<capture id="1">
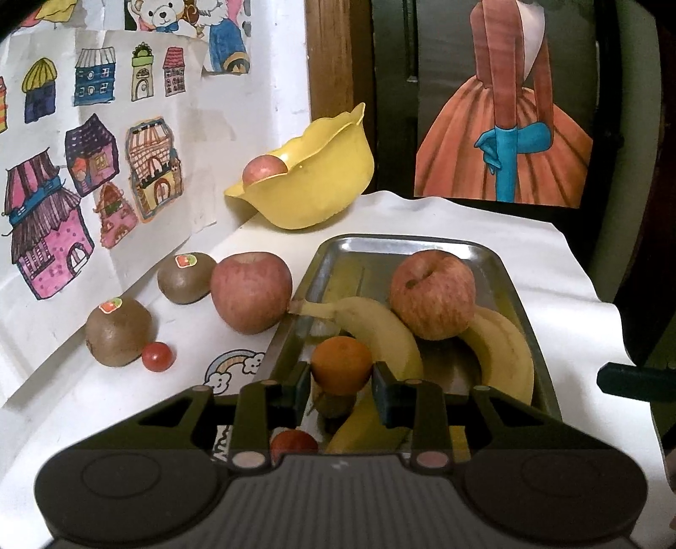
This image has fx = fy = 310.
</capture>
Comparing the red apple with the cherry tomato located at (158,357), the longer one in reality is the red apple.
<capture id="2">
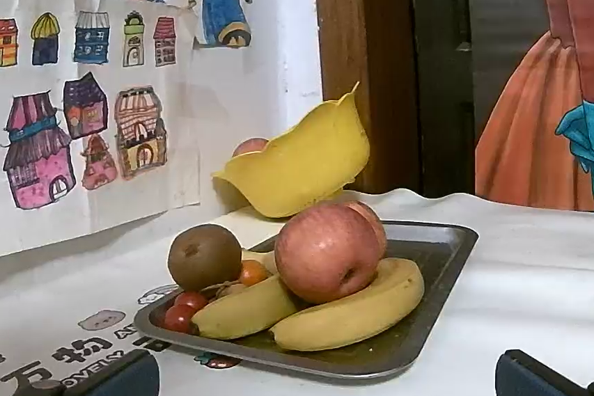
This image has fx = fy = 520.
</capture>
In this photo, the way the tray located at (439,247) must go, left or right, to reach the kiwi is left.
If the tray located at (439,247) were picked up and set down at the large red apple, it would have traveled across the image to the left.
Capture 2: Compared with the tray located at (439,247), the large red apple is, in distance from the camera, closer.
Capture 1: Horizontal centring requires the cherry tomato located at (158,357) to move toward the right.
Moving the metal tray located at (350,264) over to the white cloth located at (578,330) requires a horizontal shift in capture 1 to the right.
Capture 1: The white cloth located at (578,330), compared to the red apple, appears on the right side in the image.
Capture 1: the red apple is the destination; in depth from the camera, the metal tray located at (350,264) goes closer
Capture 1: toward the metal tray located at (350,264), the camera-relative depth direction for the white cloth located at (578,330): farther
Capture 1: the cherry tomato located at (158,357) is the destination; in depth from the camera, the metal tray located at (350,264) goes closer
